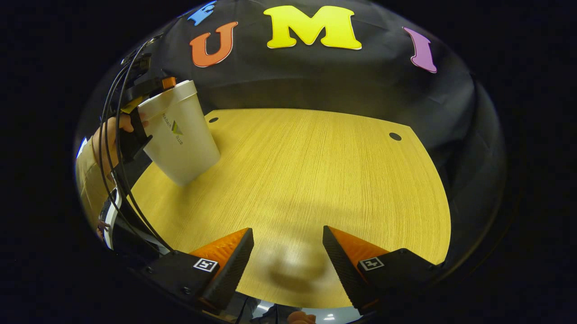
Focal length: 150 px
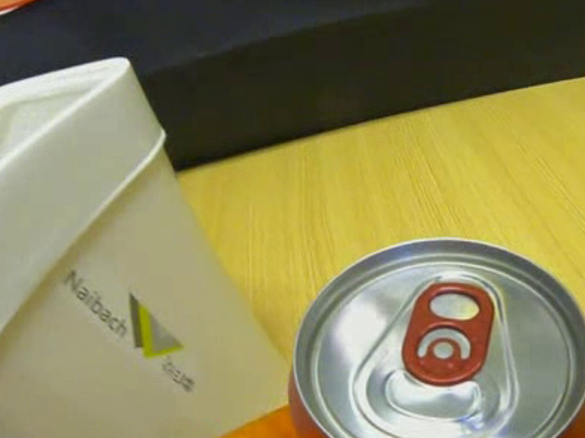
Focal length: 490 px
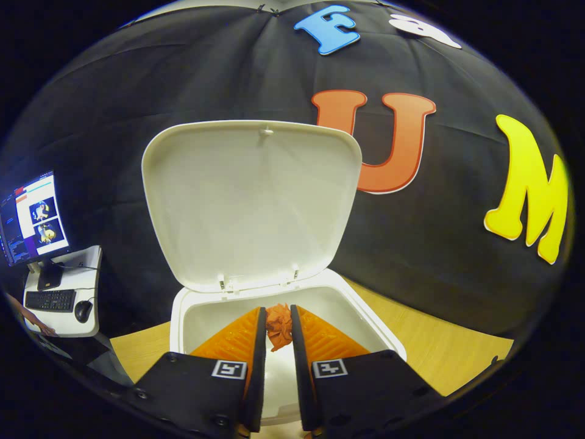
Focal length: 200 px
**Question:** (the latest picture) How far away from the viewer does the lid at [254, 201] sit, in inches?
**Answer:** 6.9 inches

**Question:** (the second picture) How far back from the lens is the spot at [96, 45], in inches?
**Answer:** 19.8 inches

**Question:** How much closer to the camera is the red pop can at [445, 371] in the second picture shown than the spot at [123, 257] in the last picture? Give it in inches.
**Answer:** 19.7 inches

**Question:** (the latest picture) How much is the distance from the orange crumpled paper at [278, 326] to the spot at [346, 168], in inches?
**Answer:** 6.9 inches

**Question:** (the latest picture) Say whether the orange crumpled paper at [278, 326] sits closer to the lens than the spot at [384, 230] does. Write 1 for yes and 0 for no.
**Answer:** 1

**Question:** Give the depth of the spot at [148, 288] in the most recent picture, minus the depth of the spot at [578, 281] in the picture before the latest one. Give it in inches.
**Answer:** 13.2 inches

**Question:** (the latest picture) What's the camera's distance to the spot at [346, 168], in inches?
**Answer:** 7.5 inches

